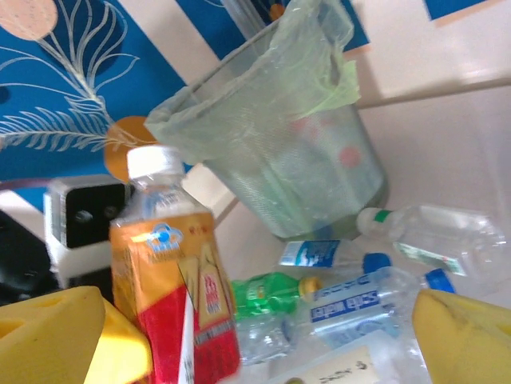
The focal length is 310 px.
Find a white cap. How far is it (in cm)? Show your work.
Position in the image: (149, 159)
Edge pixels: (127, 163), (179, 158)
Size in the image = sqrt((179 - 127)^2 + (163 - 158)^2) = 52 px
Actual size ≈ 2.9 cm
Depth = focal length * actual size / size in the image = 310 * 2.9 / 52 = 17.3 cm
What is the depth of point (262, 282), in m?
0.420
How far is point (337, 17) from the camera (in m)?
0.341
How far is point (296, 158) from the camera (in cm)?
38.1
